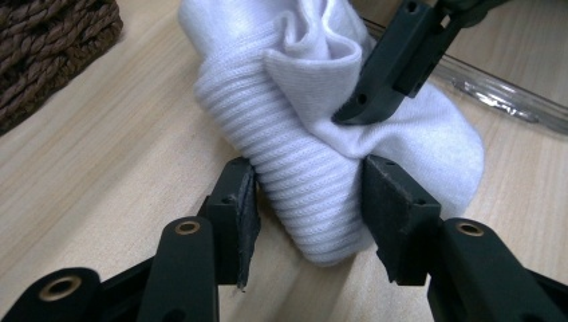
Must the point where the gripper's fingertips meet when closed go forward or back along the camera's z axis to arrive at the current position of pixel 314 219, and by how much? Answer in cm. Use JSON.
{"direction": "back", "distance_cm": 2.8}

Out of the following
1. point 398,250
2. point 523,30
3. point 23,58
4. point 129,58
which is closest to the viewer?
point 398,250

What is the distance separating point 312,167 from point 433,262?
1.48 inches

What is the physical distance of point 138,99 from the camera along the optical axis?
129 millimetres

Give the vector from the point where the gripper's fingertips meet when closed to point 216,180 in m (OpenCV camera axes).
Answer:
(-0.036, 0.000, 0.002)

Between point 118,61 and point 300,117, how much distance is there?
0.106 m

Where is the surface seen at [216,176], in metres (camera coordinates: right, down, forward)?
(-0.027, 0.006, 0.116)

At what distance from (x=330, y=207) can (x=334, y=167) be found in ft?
0.038

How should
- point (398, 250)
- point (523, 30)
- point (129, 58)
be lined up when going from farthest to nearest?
point (523, 30), point (129, 58), point (398, 250)

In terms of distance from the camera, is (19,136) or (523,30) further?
(523,30)

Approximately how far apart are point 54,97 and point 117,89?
0.026 m

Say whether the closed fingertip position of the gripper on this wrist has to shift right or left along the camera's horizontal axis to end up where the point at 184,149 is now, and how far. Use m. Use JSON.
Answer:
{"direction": "left", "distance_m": 0.051}

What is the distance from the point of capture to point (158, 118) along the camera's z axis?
125mm

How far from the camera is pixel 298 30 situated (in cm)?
7.3

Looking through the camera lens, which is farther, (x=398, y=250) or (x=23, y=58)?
(x=23, y=58)

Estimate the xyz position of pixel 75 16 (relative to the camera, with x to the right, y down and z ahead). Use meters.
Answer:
(-0.085, -0.059, 0.118)

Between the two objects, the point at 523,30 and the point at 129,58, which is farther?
the point at 523,30

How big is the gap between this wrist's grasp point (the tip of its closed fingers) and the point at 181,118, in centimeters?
6.1

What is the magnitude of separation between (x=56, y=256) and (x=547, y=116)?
0.716 ft

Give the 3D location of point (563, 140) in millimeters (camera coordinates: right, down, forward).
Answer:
(134, -10, 139)

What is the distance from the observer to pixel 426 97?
10.3cm

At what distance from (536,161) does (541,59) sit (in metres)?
0.069

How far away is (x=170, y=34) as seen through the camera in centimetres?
14.8

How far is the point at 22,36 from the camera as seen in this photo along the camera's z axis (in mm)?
105

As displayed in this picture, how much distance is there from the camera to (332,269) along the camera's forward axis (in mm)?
104

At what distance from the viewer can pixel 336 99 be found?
7.7cm

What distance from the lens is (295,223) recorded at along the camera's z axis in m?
0.088
